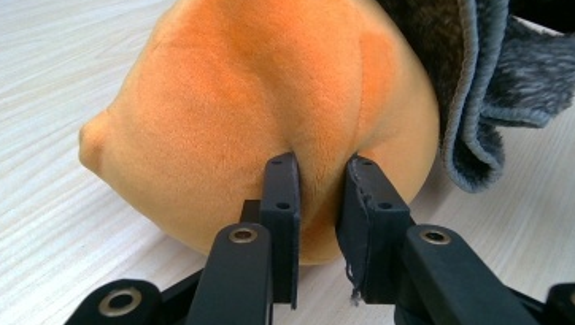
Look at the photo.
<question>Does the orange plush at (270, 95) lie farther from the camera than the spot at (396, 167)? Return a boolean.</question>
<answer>False</answer>
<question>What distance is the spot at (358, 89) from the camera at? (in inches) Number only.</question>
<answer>3.8</answer>
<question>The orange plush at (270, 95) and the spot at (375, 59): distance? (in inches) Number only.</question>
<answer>1.3</answer>
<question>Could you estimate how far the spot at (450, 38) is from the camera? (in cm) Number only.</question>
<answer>14.1</answer>
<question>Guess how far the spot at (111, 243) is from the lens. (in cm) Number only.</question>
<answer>16.6</answer>
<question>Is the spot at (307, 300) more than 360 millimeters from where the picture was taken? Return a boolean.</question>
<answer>False</answer>
